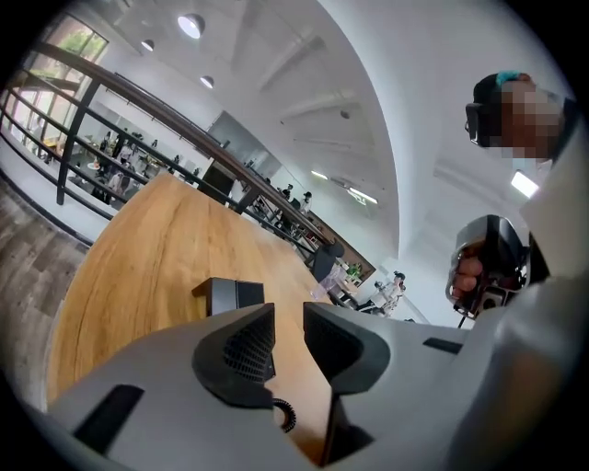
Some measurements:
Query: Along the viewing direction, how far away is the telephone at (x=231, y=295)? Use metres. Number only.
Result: 0.203
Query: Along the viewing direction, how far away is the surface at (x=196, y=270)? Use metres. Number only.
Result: 0.284
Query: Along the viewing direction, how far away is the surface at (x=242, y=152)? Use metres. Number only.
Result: 5.378
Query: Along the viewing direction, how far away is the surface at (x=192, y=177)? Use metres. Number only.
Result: 0.669
